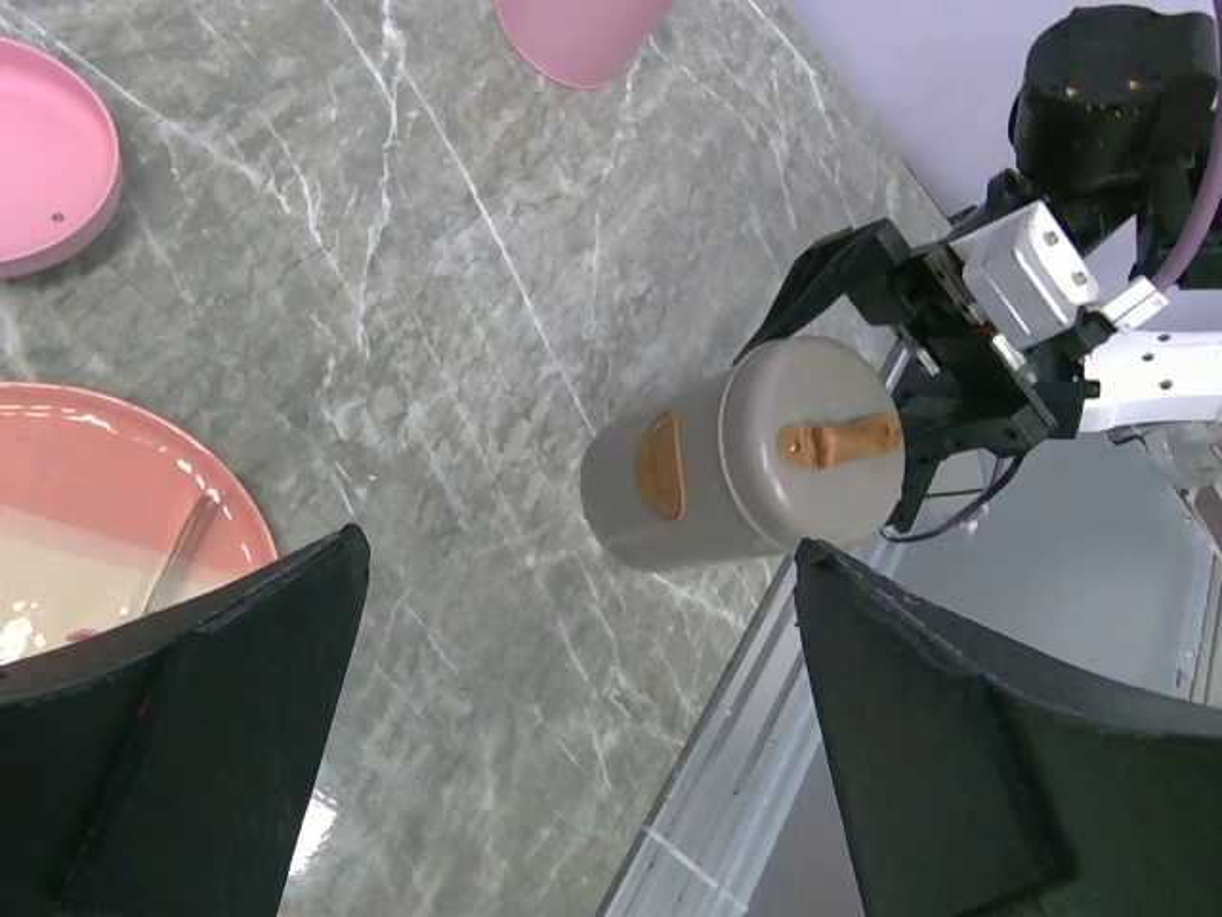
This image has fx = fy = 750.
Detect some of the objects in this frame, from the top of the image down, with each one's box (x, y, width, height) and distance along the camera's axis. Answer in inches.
- pink plate: [0, 38, 120, 241], 13.6 in
- pink plate: [0, 382, 277, 283], 13.1 in

